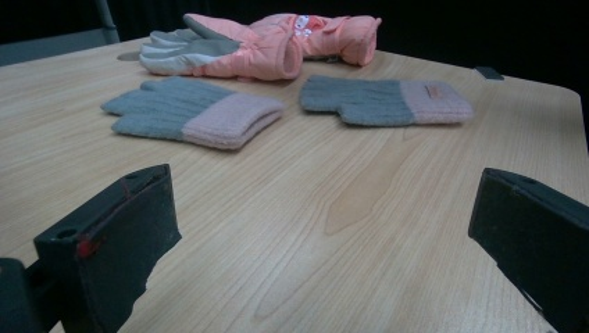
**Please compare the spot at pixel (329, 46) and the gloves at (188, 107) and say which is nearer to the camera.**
The gloves at (188, 107)

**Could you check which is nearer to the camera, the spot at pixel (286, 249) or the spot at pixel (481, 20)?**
The spot at pixel (286, 249)

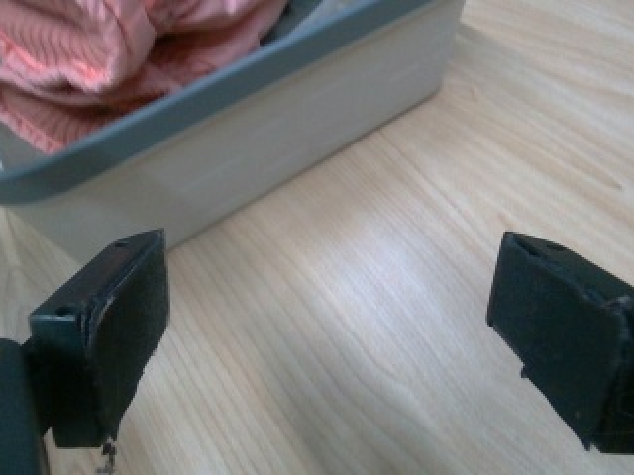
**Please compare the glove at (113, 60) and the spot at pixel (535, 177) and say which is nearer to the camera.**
The glove at (113, 60)

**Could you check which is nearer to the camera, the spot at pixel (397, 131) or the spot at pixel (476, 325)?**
The spot at pixel (476, 325)

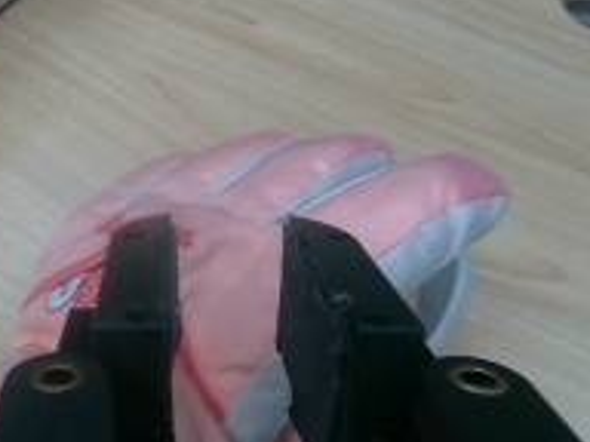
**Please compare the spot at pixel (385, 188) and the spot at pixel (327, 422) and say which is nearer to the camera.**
The spot at pixel (327, 422)

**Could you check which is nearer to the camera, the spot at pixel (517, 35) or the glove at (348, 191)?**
The glove at (348, 191)

